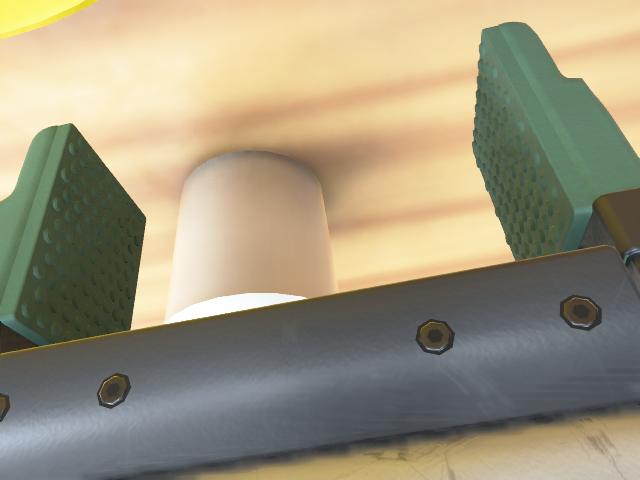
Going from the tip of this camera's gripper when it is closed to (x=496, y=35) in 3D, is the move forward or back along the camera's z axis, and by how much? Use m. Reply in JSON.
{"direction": "back", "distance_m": 0.023}

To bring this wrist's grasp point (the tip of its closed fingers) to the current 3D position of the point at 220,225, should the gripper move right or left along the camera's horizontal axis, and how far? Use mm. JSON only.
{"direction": "left", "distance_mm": 32}

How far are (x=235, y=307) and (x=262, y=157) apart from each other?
0.077 metres

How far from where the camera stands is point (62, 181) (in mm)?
110

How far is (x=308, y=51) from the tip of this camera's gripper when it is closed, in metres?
0.078

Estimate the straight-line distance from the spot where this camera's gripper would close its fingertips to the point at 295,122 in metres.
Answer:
0.094

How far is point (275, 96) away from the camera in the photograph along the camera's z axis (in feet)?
0.680

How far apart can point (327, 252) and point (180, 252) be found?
0.206 feet

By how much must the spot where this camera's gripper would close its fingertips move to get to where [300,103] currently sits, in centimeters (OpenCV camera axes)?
(0.0, -3.1, 8.3)

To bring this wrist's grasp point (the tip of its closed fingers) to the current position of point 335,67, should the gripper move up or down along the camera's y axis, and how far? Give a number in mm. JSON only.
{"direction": "up", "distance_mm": 42}

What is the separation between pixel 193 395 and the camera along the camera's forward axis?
0.065 m

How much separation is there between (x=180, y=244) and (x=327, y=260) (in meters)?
0.064

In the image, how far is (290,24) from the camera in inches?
7.18

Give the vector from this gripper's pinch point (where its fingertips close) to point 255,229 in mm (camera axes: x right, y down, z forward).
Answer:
(-18, 22, 73)

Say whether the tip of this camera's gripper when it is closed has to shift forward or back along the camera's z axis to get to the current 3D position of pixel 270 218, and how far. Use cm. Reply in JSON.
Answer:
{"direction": "forward", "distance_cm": 7.8}

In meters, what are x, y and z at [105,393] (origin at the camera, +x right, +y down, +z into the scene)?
(-0.029, 0.021, 0.067)

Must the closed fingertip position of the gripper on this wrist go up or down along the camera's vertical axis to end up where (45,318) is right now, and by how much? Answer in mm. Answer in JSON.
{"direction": "down", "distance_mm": 41}

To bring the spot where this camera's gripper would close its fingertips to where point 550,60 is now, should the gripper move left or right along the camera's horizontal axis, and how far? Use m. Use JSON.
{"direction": "right", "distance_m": 0.053}

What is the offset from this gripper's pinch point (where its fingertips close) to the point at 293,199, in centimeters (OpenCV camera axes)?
(-0.3, 0.9, 9.1)

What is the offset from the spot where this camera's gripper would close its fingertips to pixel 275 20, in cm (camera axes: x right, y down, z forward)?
(-0.8, -5.3, 5.2)
